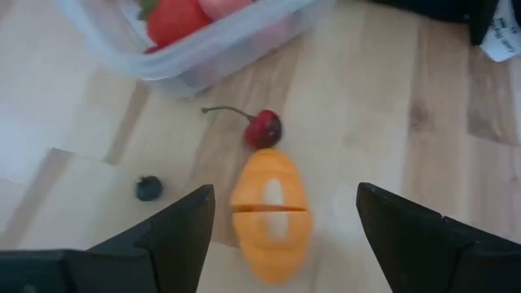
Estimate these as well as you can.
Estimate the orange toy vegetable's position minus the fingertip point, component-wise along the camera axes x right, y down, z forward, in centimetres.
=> -0.6, 1.2, 1.7
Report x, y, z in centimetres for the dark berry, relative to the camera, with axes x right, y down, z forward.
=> -6.5, 2.2, 15.1
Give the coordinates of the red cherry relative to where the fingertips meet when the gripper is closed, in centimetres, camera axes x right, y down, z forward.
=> -0.9, -3.0, 5.3
